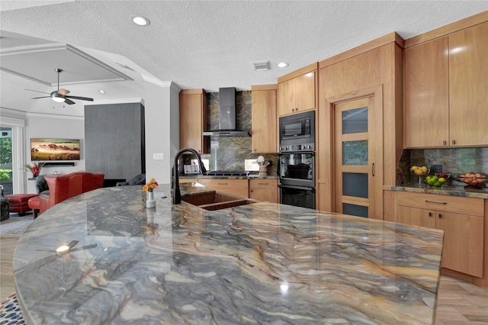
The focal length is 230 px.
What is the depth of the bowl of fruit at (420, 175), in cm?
249.7
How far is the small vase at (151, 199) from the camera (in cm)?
149.9
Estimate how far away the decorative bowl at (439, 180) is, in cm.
231.1
